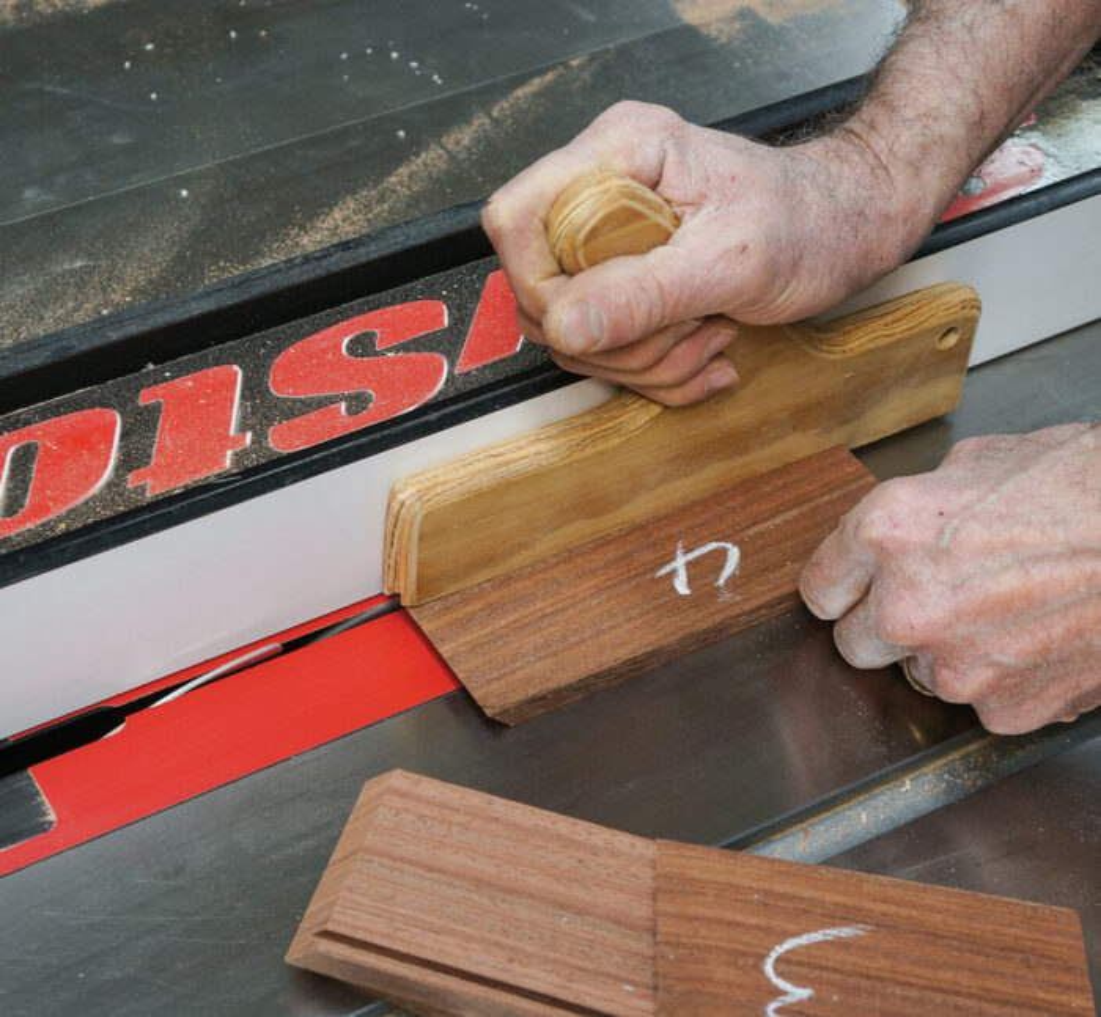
Estimate the distance from the camera to the dark walnut board at (642,590). Round it. Answer in a sentence.
=> The distance from the camera to the dark walnut board at (642,590) is 0.79 m.
